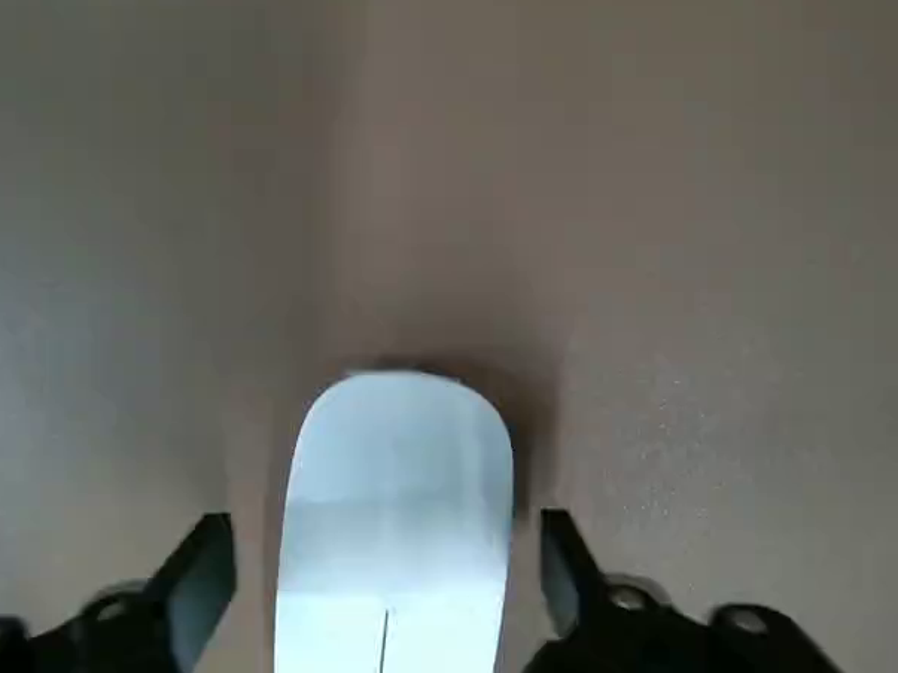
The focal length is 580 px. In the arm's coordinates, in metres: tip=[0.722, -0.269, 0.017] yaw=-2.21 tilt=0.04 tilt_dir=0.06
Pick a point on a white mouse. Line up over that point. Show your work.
White mouse: at (396, 550)
Going straight down, the gripper lands at: (391, 520)
Error right in the image ≈ 0.002 m
Error up in the image ≈ -0.003 m
Image right, in the arm's axes = (cos(yaw), sin(yaw)) = (cos(-2.21), sin(-2.21)) = (-0.597, -0.803)
Image up, in the arm's axes = (-sin(yaw), cos(yaw)) = (0.803, -0.597)
Move = error right · image right + error up · image up = 0.002 · (-0.597, -0.803) + (-0.003) · (0.803, -0.597) = (-0.004, 0.000) m
Target = tip + move = (0.722, -0.269) + (-0.004, 0.000) = (0.718, -0.269) m
Length of the move = √((-0.004)² + 0.000²) = 0.004 m
Lined up before the move (within 0.02 m)? 0.004 < 0.02, so yes
